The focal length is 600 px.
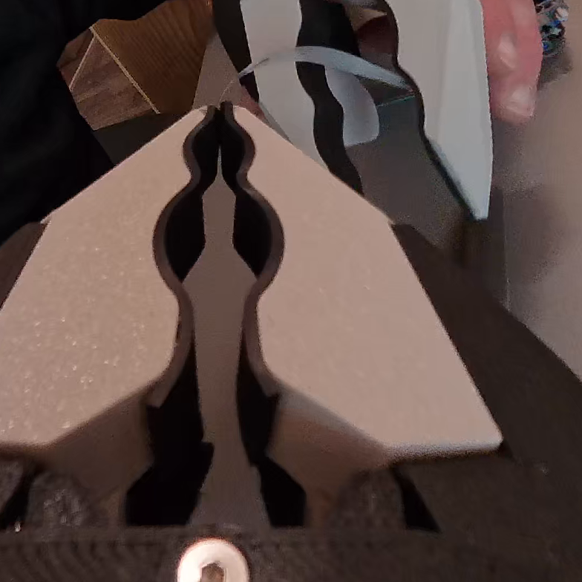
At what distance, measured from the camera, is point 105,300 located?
0.08 metres

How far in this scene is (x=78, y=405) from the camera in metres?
0.07

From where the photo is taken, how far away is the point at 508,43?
19.9 cm

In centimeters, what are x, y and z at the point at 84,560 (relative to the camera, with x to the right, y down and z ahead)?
(-1.8, 2.2, 5.5)

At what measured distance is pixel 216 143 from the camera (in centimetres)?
12.2

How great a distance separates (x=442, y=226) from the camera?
258 millimetres

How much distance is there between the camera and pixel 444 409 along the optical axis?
0.07m

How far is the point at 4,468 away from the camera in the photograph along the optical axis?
0.208ft

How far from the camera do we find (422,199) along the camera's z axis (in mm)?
271

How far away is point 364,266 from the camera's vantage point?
0.09 meters
